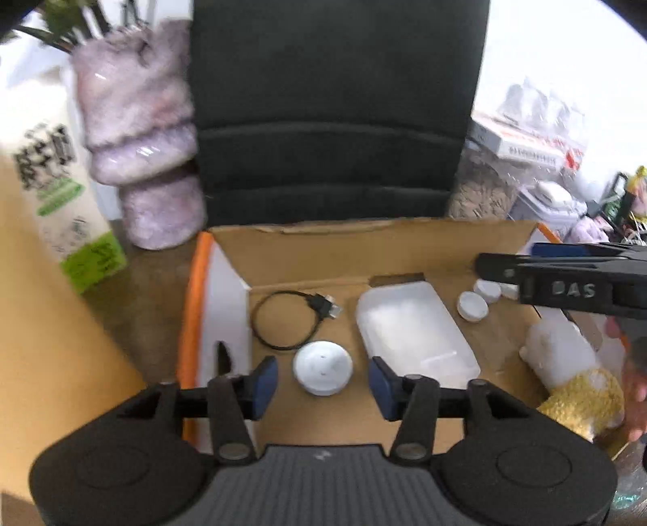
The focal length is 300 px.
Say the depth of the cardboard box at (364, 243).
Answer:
Approx. 24.0 centimetres.
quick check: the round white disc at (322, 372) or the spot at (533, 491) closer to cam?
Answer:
The spot at (533, 491).
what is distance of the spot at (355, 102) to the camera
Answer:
Approx. 21.9 centimetres.
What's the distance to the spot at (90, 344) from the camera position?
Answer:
Approx. 11.8 centimetres.
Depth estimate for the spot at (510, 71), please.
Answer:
Approx. 27.1 centimetres.
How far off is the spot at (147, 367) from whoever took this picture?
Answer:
Approx. 20.4 centimetres.
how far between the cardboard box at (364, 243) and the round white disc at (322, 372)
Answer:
Approx. 10.8 centimetres.
